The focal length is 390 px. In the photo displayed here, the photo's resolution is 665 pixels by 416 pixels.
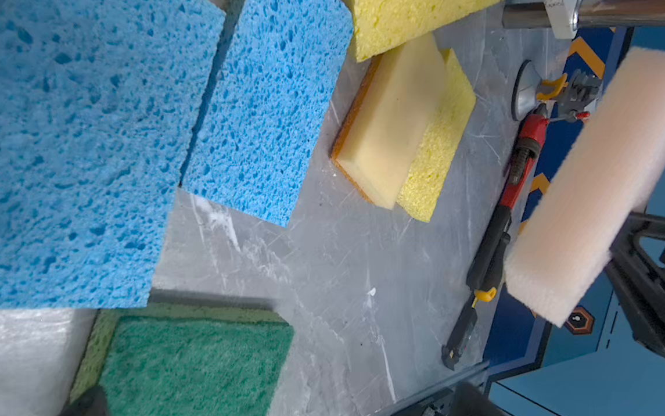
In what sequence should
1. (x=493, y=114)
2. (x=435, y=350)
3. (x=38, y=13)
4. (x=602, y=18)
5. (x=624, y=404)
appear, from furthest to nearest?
1. (x=624, y=404)
2. (x=435, y=350)
3. (x=493, y=114)
4. (x=602, y=18)
5. (x=38, y=13)

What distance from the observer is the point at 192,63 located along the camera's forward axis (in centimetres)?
14.7

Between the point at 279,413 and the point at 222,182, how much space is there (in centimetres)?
18.4

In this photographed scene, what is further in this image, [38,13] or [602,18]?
[602,18]

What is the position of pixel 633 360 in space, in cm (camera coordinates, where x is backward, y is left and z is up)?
(-69.5, -46.2, -21.9)

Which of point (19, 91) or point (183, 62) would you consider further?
point (183, 62)

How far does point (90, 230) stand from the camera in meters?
0.132

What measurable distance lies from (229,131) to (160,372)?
104mm

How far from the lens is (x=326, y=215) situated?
0.272 metres

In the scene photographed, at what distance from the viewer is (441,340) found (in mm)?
533

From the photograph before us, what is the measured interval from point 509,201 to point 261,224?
1.513 ft

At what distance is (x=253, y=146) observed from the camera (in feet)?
0.608

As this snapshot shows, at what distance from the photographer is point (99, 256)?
0.136m

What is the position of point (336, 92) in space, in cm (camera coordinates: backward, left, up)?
(-24.8, -0.1, 7.0)

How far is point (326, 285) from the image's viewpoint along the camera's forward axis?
0.963 feet

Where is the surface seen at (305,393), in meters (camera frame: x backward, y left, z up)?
(-0.307, 0.023, -0.131)

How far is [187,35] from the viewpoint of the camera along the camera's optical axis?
5.62 inches

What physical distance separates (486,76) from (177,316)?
40.7 cm

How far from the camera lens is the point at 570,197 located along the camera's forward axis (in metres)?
0.175

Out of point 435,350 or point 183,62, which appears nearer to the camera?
point 183,62

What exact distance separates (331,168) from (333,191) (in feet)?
0.054

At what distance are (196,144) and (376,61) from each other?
156mm

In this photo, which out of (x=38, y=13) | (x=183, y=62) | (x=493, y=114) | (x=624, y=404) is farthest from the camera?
(x=624, y=404)
